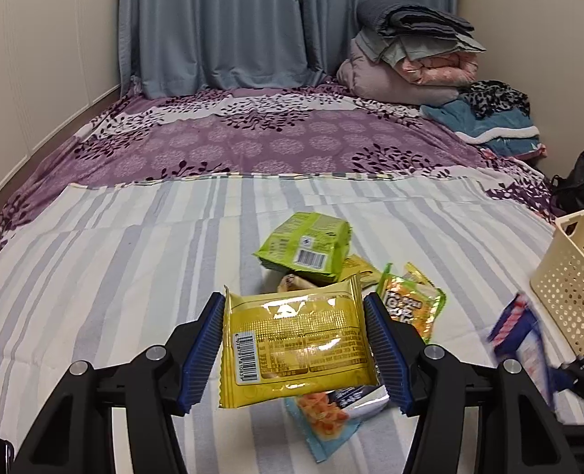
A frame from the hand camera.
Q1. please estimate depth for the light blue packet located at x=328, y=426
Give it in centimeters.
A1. 17.2 centimeters

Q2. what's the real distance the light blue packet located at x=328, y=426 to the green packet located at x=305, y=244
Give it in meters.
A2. 0.166 meters

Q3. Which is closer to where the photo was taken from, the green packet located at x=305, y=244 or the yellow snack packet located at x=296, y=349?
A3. the yellow snack packet

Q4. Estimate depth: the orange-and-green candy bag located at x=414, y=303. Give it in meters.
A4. 0.235 meters

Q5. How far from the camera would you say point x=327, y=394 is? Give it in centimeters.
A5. 19.6 centimeters

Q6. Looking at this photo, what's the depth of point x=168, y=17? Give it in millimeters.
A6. 904 millimeters

